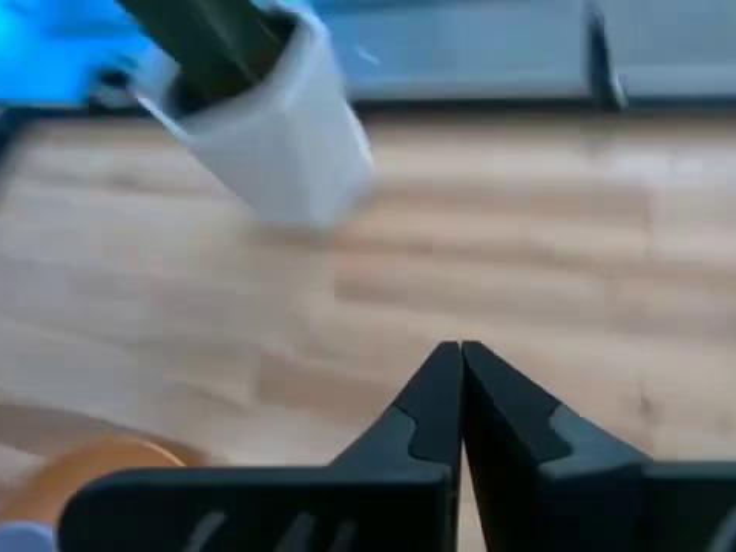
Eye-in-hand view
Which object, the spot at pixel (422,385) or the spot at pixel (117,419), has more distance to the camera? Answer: the spot at pixel (117,419)
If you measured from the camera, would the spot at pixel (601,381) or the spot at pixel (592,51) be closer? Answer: the spot at pixel (601,381)
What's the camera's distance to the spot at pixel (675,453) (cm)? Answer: 28.0 cm
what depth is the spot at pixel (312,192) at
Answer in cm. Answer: 41.8 cm
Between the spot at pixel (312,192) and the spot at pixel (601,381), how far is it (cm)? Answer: 26.4 cm
